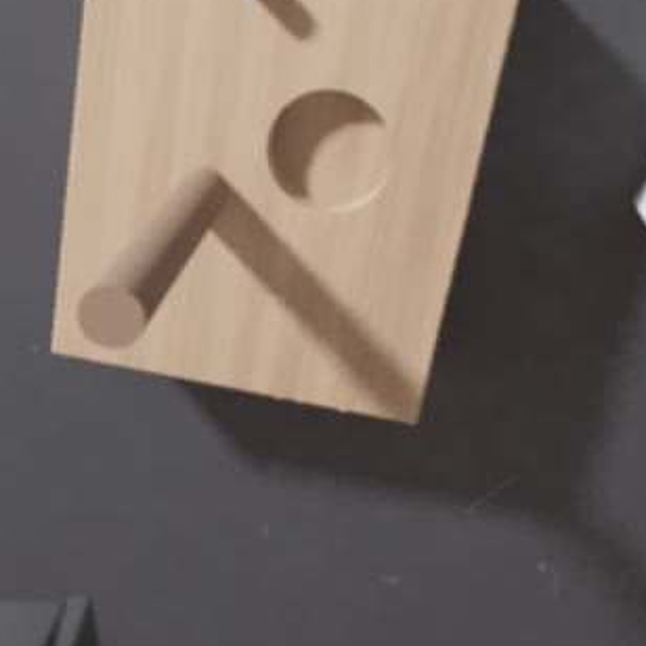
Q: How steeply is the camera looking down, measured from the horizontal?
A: Around 66 deg.
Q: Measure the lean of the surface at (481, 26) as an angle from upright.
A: Around 90 deg.
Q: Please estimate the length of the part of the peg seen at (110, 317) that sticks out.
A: Around 6.3 centimeters.
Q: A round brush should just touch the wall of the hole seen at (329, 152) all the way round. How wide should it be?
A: Around 2.4 centimeters.
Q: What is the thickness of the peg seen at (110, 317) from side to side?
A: Around 0.9 centimeters.
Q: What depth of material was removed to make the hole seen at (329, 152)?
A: Around 0.6 centimeters.
